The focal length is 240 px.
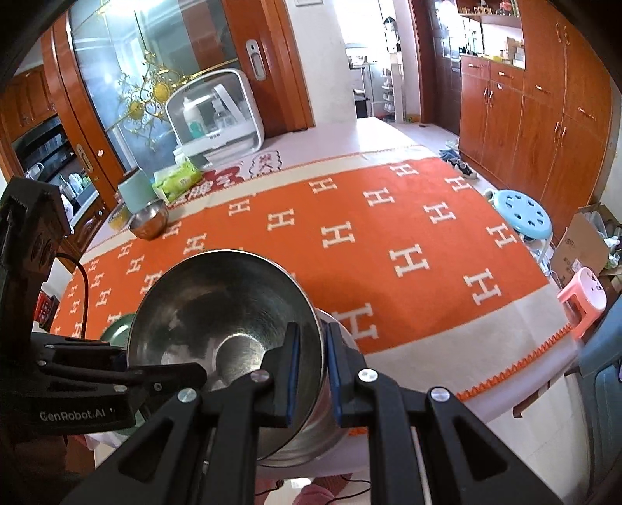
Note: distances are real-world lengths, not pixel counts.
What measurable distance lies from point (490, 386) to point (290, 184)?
481mm

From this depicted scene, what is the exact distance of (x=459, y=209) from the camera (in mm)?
334

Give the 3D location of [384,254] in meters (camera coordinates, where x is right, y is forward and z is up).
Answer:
(0.097, 0.308, 0.018)

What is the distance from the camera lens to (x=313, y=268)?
1.034 feet

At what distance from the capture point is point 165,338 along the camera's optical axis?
135 millimetres

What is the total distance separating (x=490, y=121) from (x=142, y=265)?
7.343 feet

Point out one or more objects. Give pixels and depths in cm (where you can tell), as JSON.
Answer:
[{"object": "cardboard box", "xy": [579, 241]}, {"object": "pink stool", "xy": [583, 291]}, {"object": "green tissue packet", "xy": [177, 181], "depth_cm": 56.4}, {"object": "large steel bowl", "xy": [218, 311], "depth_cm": 15.8}, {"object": "white boxy appliance", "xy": [218, 113], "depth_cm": 56.3}, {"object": "pale green mug", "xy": [132, 190], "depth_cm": 54.4}]

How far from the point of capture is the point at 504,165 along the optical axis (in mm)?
1260

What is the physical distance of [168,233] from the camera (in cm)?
46.4

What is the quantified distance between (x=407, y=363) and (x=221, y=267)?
7.61 inches

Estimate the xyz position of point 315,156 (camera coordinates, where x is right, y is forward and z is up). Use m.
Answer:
(0.008, 0.550, 0.278)

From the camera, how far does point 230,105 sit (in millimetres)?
533

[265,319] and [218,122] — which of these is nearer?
[265,319]

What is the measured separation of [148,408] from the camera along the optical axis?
8.9 centimetres

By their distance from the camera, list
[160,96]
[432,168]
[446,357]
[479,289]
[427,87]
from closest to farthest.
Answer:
[446,357] < [479,289] < [432,168] < [160,96] < [427,87]

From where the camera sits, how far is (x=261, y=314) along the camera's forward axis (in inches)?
6.05

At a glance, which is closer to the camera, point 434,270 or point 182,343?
point 182,343

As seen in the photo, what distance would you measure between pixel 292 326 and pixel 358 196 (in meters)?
0.341
